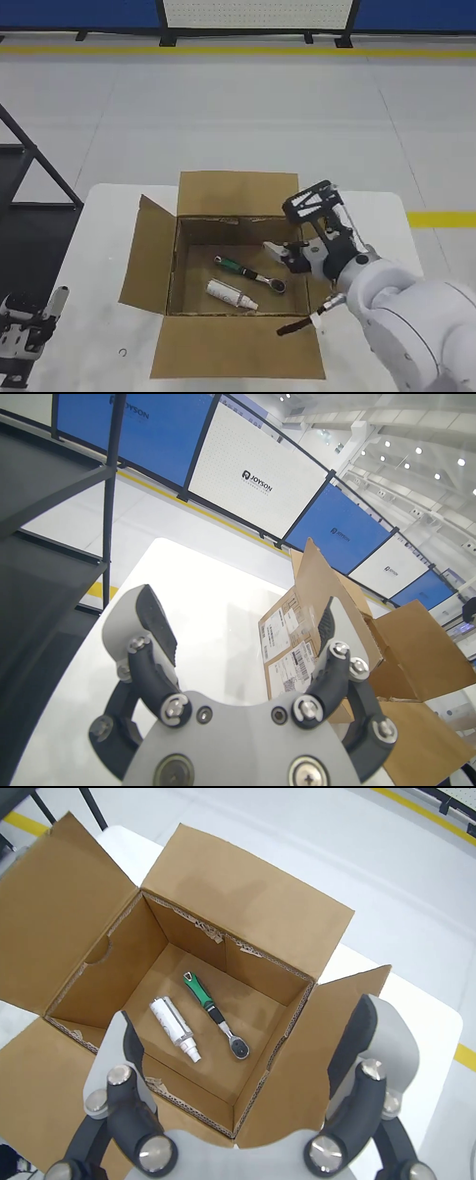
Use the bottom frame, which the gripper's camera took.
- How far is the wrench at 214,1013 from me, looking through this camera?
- roughly 43.8 centimeters
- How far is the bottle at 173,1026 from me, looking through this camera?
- roughly 42.4 centimeters
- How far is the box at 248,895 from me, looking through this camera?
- roughly 33.7 centimeters
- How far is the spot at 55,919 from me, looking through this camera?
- roughly 28.9 centimeters
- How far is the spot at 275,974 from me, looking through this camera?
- roughly 36.2 centimeters
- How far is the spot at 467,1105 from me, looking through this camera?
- roughly 95.5 centimeters
